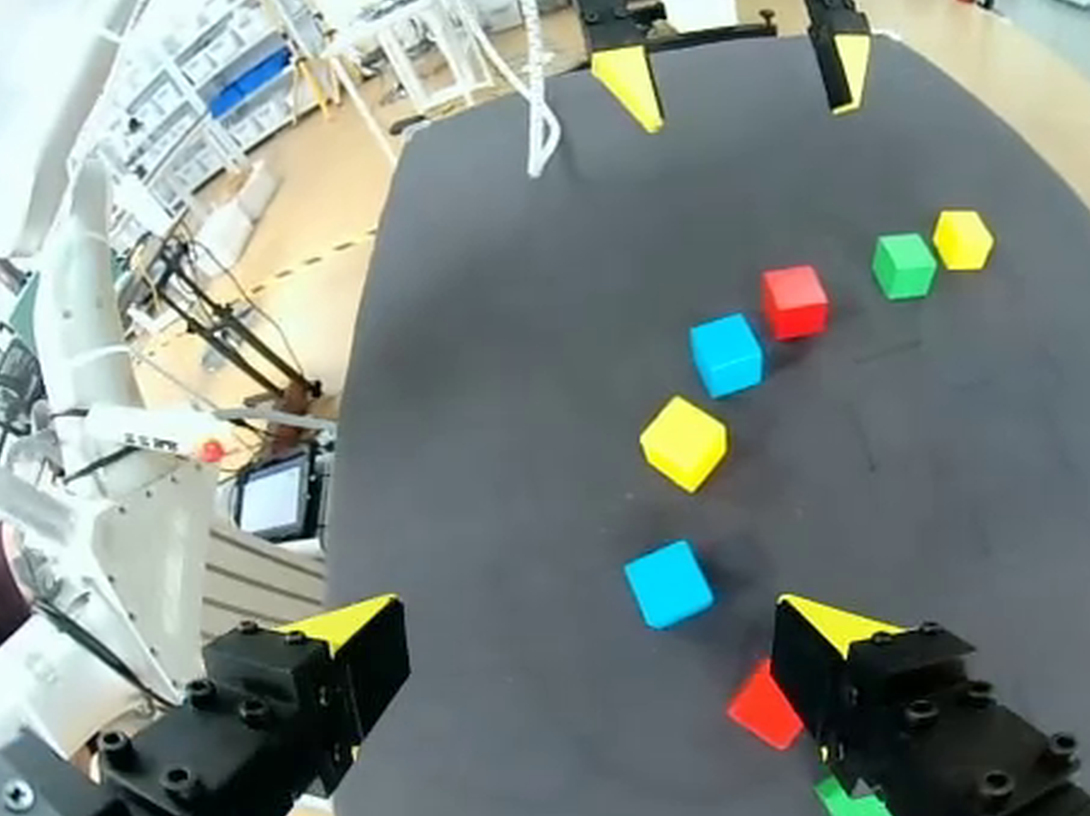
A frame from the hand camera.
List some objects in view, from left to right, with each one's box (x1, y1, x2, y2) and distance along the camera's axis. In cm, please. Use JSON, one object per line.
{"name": "blue cube", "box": [623, 542, 715, 631], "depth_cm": 21.1}
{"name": "yellow cube", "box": [640, 397, 727, 493], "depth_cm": 24.0}
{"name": "blue cube", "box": [691, 313, 765, 397], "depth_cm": 25.8}
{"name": "red cube", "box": [727, 660, 804, 751], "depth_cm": 17.6}
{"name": "red cube", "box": [763, 265, 828, 339], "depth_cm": 26.6}
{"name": "green cube", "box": [873, 233, 938, 301], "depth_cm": 25.9}
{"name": "yellow cube", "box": [934, 209, 994, 270], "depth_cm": 25.9}

